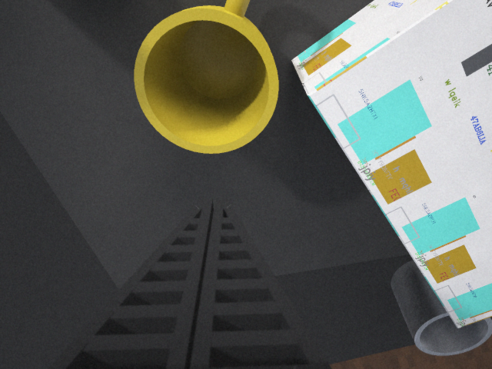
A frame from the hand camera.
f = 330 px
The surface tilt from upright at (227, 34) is 90 deg.
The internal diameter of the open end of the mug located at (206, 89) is 2.4 inches.
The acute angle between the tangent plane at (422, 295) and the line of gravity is 1 deg.
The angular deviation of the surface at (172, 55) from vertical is 7 deg.
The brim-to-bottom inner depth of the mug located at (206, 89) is 2.6 inches.
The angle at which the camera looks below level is 58 deg.
